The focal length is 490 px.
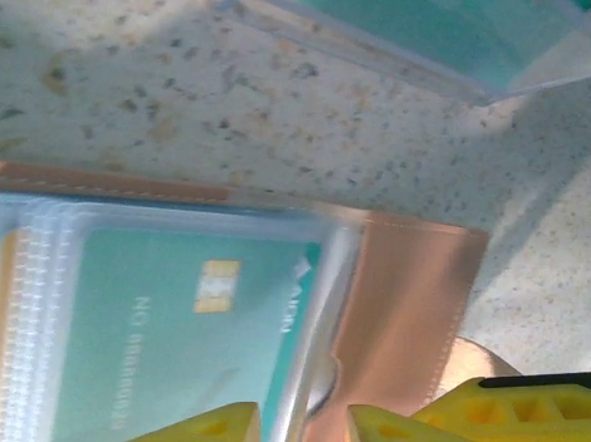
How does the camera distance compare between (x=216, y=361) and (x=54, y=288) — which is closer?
(x=54, y=288)

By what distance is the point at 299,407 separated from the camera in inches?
5.01

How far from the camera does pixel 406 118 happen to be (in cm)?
13.9

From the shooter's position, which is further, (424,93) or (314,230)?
(424,93)

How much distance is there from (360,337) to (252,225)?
0.201ft

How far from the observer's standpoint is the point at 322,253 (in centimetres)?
11.2

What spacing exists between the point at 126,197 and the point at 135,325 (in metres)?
0.023

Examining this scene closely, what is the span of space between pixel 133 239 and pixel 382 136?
79 millimetres

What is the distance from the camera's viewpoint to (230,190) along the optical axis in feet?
0.343

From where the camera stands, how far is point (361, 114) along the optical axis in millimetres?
127

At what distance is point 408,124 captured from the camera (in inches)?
5.54

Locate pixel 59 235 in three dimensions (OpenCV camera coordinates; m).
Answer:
(-0.036, 0.002, 0.073)

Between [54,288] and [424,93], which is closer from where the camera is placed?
[54,288]

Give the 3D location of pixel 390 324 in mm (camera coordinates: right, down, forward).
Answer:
(29, 32, 148)

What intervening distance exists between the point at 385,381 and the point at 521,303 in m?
0.119

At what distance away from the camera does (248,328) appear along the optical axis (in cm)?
10.3

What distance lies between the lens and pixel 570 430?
11.4 cm
